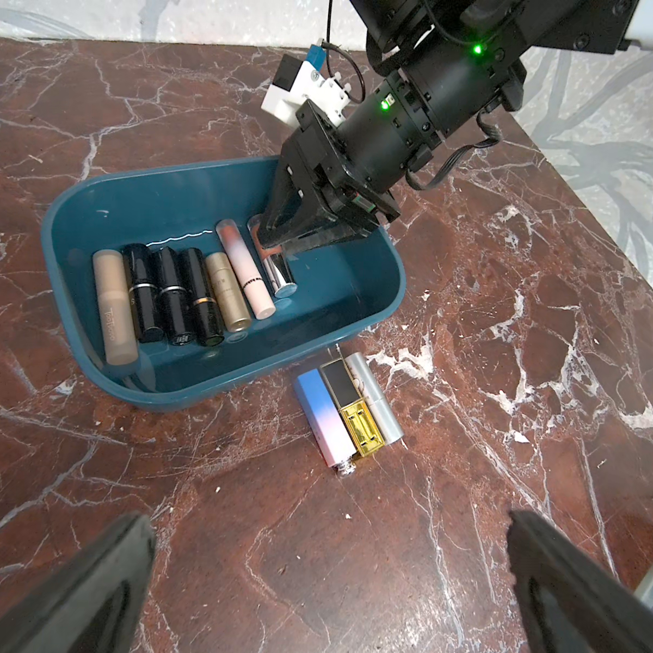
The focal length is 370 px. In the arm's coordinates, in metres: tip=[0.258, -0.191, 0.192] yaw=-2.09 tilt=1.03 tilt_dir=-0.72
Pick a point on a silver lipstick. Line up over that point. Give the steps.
Silver lipstick: at (280, 274)
Where the gripper would land: (237, 545)
Error right in the picture: about 0.010 m
Error up in the picture: about 0.196 m
Picture right, in the arm's axes = (cos(yaw), sin(yaw)) = (cos(-2.09), sin(-2.09)) = (-0.496, -0.868)
Picture up, in the arm's axes = (-sin(yaw), cos(yaw)) = (0.868, -0.496)
Move = error right * picture right + error up * picture up = 0.010 * (-0.496, -0.868) + 0.196 * (0.868, -0.496) = (0.165, -0.106) m
New position = tip + move = (0.258, -0.191) + (0.165, -0.106) = (0.423, -0.297) m
Length of the move = sqrt(0.165^2 + (-0.106)^2) = 0.196 m
Already lined up (within 0.02 m)? 0.196 >= 0.02, so no
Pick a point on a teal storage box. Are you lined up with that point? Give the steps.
Teal storage box: at (260, 367)
Where the gripper would land: (237, 545)
Error right in the picture: about -0.006 m, ignoring height (the point only appears right of the landing spot because of the viewpoint)
Error up in the picture: about 0.092 m
Picture right, in the arm's axes = (cos(yaw), sin(yaw)) = (cos(-2.09), sin(-2.09)) = (-0.496, -0.868)
Picture up, in the arm's axes = (-sin(yaw), cos(yaw)) = (0.868, -0.496)
Move = error right * picture right + error up * picture up = -0.006 * (-0.496, -0.868) + 0.092 * (0.868, -0.496) = (0.083, -0.040) m
New position = tip + move = (0.258, -0.191) + (0.083, -0.040) = (0.341, -0.231) m
Length of the move = sqrt(0.083^2 + (-0.040)^2) = 0.092 m
Lined up (within 0.02 m)? 0.092 >= 0.02, so no
